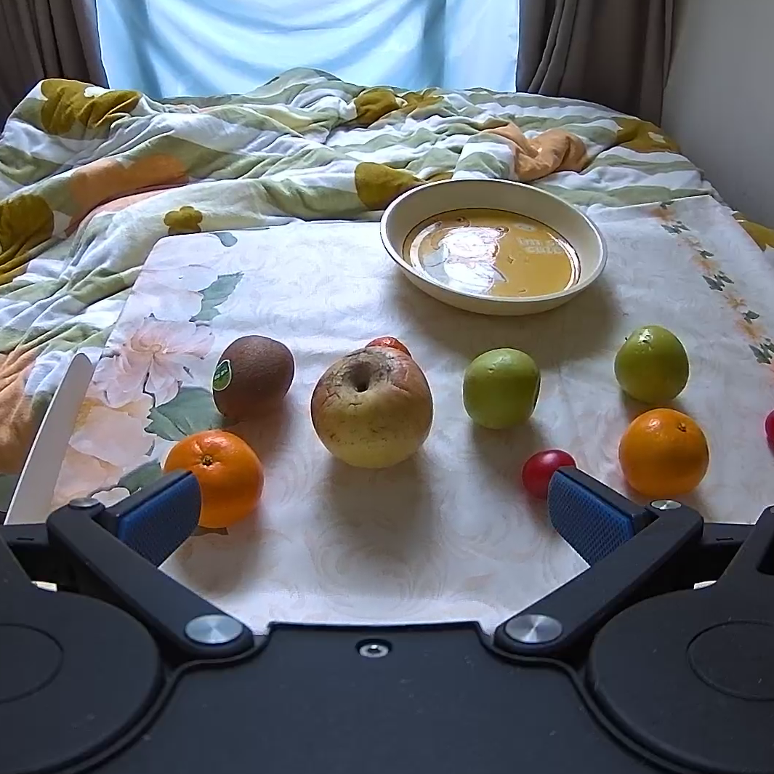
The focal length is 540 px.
How wide is the kiwi where the fingers would close on it? Answer: Approx. 4.8 cm
Which of the cream plate or the kiwi is the shorter distance from the camera? Answer: The kiwi
